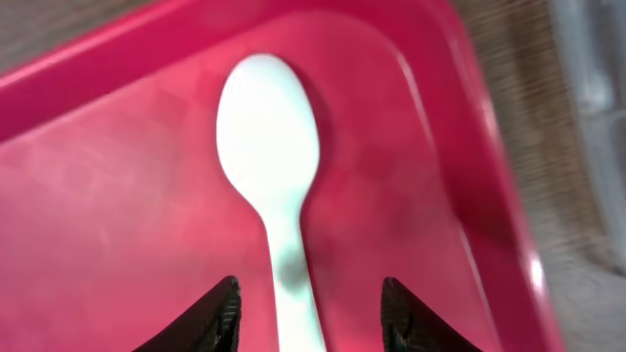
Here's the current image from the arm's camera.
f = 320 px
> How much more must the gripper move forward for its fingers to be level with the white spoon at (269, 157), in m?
Roughly 0.029 m.
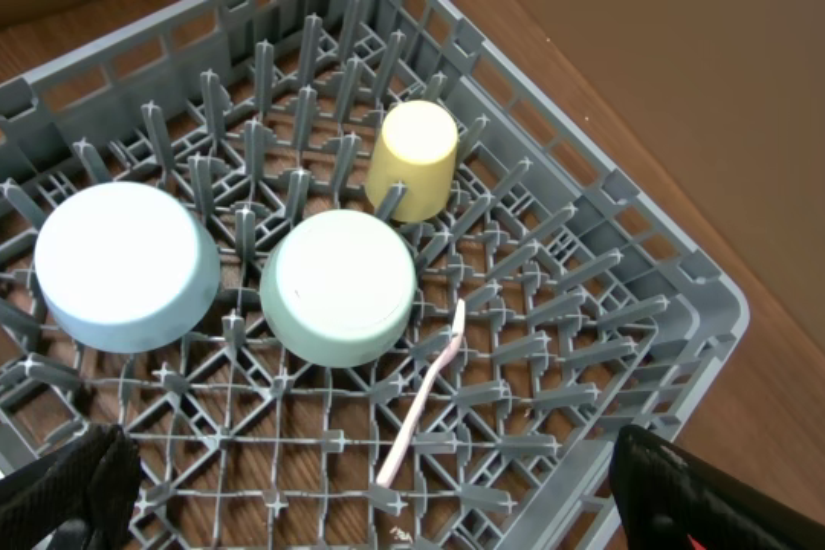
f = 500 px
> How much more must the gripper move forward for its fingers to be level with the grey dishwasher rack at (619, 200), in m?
Roughly 0.351 m.
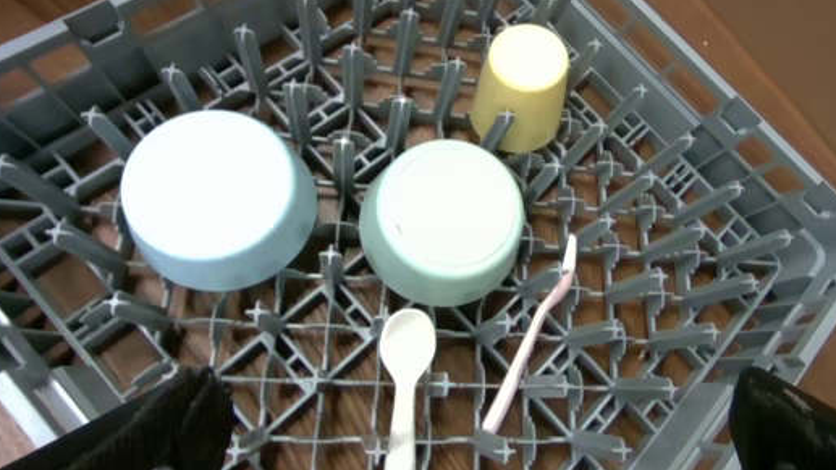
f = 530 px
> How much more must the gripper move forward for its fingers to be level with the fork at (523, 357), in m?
Roughly 0.221 m.
